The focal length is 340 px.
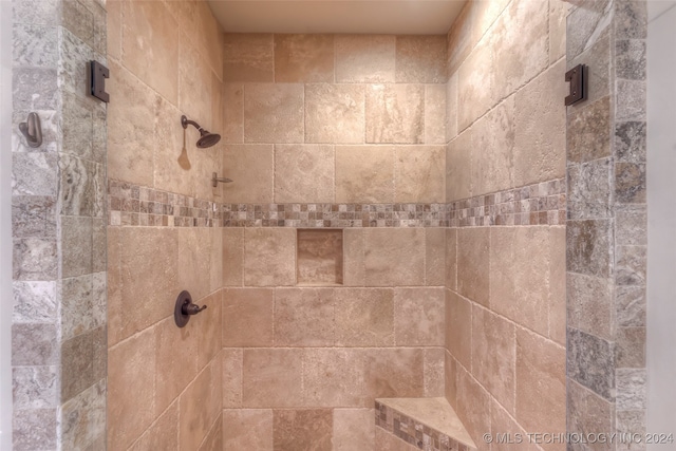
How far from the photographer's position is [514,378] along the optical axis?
1.26 metres

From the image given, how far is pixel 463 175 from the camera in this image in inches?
71.9

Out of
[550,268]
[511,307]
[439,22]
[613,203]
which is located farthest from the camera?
[439,22]

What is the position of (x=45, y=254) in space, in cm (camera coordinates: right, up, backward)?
(-68, -7, -78)

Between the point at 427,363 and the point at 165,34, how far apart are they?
2.18 meters

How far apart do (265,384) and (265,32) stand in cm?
218

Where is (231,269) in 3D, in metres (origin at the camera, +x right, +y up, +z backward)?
(-0.66, -0.28, -2.10)

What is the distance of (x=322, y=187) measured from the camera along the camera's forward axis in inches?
82.6

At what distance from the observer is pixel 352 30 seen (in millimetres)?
2053

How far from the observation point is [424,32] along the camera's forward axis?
2076mm

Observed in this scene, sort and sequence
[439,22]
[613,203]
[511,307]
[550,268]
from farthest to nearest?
1. [439,22]
2. [511,307]
3. [550,268]
4. [613,203]

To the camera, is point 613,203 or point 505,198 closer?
point 613,203

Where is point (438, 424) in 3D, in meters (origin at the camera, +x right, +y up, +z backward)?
(0.54, -1.07, -1.82)

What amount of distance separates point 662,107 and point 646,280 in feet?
1.25

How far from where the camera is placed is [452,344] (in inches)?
76.8

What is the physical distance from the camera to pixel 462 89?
6.10 ft

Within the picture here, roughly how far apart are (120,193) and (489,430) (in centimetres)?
172

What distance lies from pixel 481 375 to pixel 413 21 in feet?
6.36

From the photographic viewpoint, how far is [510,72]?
52.2 inches

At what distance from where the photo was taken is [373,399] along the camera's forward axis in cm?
208

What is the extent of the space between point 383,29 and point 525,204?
4.76 feet

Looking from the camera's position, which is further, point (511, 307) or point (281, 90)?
point (281, 90)
